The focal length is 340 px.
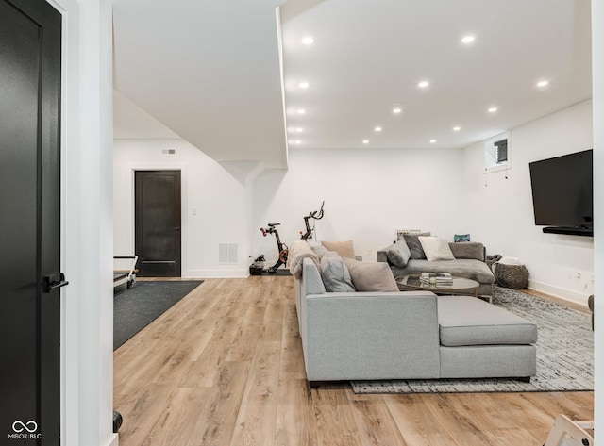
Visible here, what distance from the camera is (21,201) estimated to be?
1.20 meters

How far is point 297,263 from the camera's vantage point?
2.73 metres

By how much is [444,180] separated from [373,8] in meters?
5.86

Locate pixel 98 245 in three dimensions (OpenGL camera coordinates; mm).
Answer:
(-925, -103, -1539)

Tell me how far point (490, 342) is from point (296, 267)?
4.81 ft

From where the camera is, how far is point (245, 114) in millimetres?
3562

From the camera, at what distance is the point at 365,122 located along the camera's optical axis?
17.9 ft

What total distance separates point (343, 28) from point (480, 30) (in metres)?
1.13

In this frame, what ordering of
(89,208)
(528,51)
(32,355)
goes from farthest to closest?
(528,51) → (89,208) → (32,355)

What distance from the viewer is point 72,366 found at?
4.82 feet

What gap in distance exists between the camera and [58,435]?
141 centimetres

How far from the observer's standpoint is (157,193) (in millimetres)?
6867

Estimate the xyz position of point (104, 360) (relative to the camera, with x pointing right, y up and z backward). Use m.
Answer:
(-0.93, -0.65, -1.58)

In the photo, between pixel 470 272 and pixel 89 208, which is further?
pixel 470 272

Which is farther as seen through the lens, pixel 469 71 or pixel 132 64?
pixel 469 71

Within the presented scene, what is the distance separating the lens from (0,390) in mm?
1120

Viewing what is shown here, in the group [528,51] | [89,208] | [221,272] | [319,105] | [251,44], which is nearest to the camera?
[89,208]

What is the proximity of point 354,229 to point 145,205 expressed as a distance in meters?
4.42

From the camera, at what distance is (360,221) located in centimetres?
758

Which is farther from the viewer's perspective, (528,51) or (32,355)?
(528,51)

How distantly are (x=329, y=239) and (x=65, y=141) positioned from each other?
6375 millimetres

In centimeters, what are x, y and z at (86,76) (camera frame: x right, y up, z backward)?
(-97, 66, -152)

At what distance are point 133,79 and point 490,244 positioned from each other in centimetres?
660
